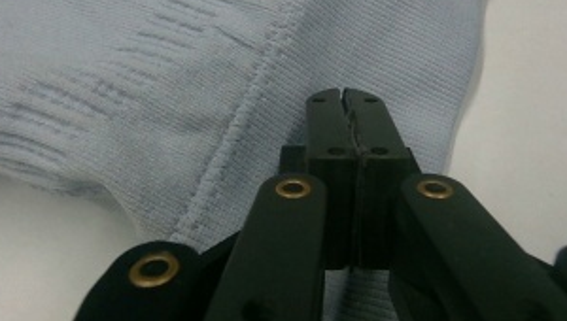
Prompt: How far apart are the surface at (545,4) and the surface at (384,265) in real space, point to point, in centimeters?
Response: As the crow flies, the surface at (545,4) to the surface at (384,265) is 11.3cm.

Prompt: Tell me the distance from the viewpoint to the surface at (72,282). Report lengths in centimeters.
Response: Seen from the camera, the surface at (72,282) lies at a depth of 10.7cm.

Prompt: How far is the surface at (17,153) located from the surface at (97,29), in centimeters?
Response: The 3D distance between the surface at (17,153) and the surface at (97,29) comes to 3.2cm.

